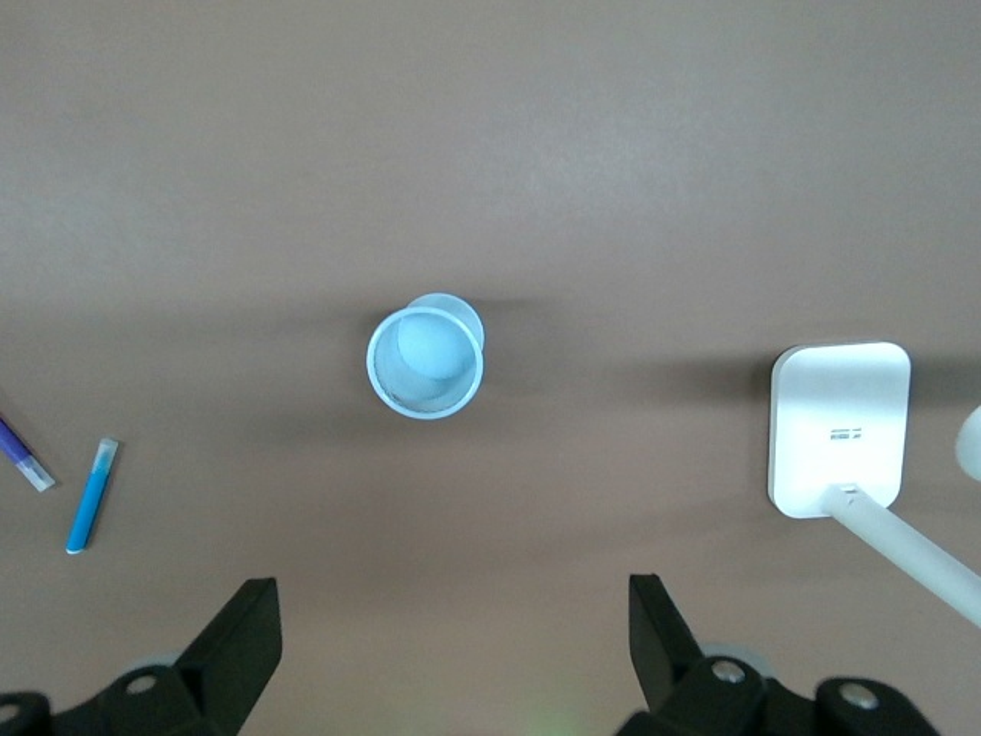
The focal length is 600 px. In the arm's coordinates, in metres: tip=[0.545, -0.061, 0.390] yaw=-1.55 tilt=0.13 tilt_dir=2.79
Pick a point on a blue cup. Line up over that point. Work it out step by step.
Blue cup: pixel (426, 345)
Spot straight below the gripper: (498, 334)
Offset right in the image: about -0.064 m
Offset up in the image: about -0.007 m
Image right, in the arm's axes = (cos(yaw), sin(yaw)) = (cos(-1.55), sin(-1.55)) = (0.021, -1.000)
Image up, in the arm's axes = (-sin(yaw), cos(yaw)) = (1.000, 0.021)
Move = offset right * image right + offset up * image up = -0.064 * (0.021, -1.000) + (-0.007) * (1.000, 0.021) = (-0.008, 0.064) m
New position = tip + move = (0.545, -0.061) + (-0.008, 0.064) = (0.537, 0.003) m
Distance to move = sqrt((-0.008)^2 + 0.064^2) = 0.064 m
Lined up already (within 0.02 m)? 0.064 >= 0.02, so no
